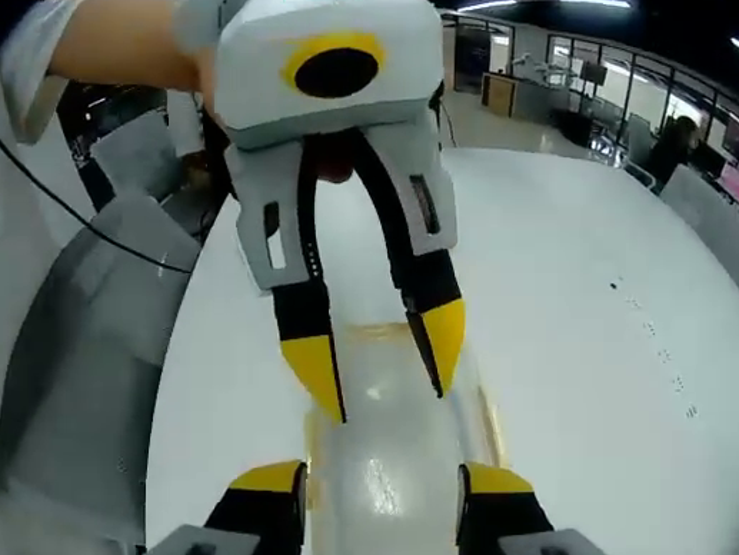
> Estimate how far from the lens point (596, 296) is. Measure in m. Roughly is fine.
About 0.31 m.
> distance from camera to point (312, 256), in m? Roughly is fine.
The camera is 0.13 m from point (312, 256).
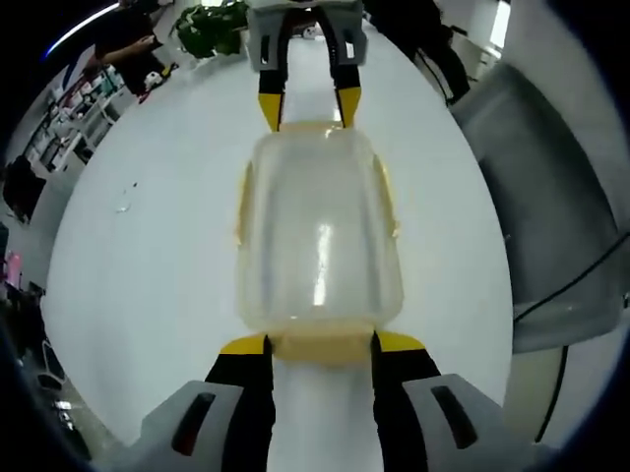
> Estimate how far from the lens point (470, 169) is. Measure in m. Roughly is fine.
About 0.24 m.
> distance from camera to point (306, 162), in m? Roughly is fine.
The camera is 0.19 m from point (306, 162).
